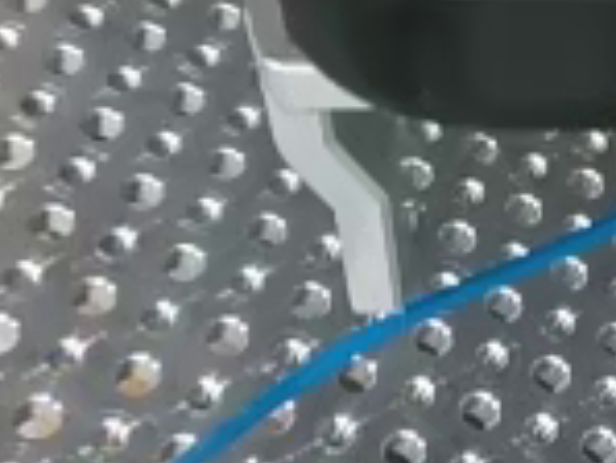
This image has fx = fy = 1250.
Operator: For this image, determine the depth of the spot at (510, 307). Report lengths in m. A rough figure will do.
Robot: 0.29 meters
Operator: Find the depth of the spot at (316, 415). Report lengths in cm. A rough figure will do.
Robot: 27 centimeters
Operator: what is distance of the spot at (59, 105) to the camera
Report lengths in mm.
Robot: 299 millimeters
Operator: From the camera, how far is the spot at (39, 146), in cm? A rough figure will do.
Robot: 29 centimeters
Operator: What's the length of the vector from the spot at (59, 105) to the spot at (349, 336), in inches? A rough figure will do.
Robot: 3 inches
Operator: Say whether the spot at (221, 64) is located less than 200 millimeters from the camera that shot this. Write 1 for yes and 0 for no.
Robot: 0
